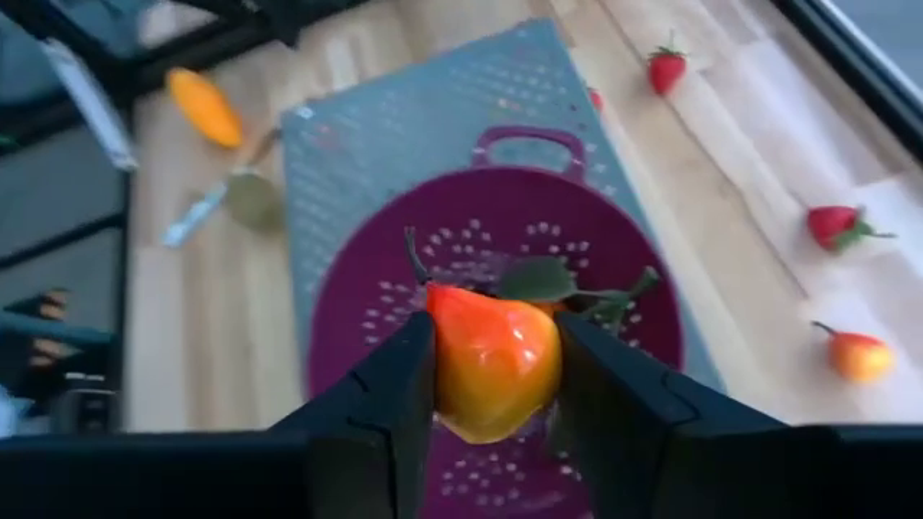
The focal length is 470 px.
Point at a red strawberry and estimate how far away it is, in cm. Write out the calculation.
Location: (838, 228)
Endpoints: (850, 208), (850, 244)
Size in pixels = 244 - 208 = 36 px
Actual size ~ 2.7 cm
Depth = focal length * actual size / size in pixels = 470 * 2.7 / 36 = 35.2 cm
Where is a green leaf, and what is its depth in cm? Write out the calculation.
Location: (537, 281)
Endpoints: (499, 279), (573, 279)
Size in pixels = 573 - 499 = 74 px
Actual size ~ 3.5 cm
Depth = focal length * actual size / size in pixels = 470 * 3.5 / 74 = 22.2 cm
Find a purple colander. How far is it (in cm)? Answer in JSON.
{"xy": [495, 214], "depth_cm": 23.0}
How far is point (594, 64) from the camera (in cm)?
47.5
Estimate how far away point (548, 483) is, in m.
0.199
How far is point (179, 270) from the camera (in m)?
0.492
